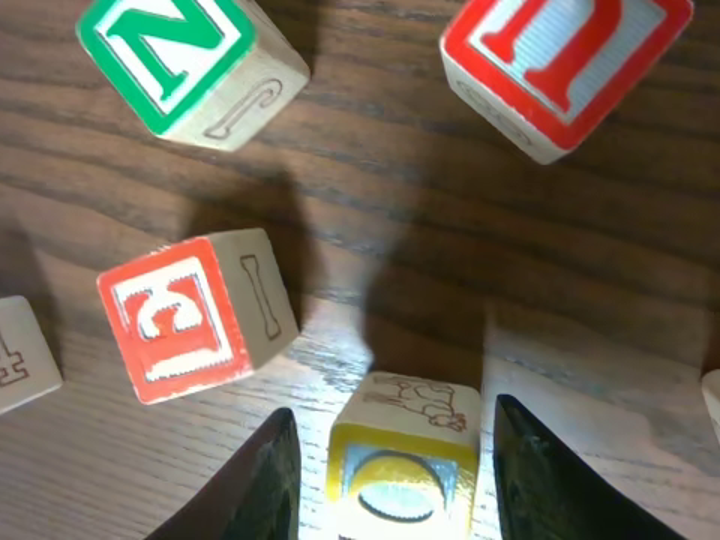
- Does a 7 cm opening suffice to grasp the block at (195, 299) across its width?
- Yes.
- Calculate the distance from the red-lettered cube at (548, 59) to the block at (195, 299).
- 8.0 cm.
